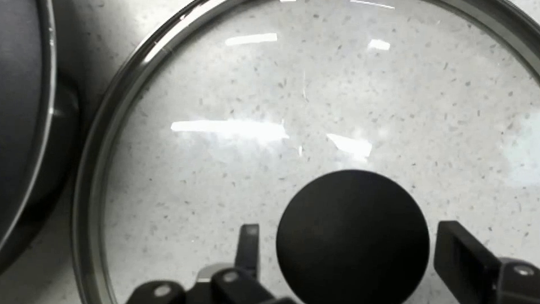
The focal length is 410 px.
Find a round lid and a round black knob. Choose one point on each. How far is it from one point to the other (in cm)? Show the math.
Round lid: at (275, 92), depth: about 22.3 cm
Round black knob: at (353, 238), depth: about 15.7 cm
Gap in the image plane: about 7.8 cm
Depth gap = 22.3 - 15.7 = 6.6 cm
Straight-line distance = sqrt(gap in the image plane^2 + depth gap^2) = sqrt(7.8^2 + 6.6^2) = 10.2 cm
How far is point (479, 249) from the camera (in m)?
0.14
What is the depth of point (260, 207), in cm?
22.6
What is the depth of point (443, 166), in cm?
22.0
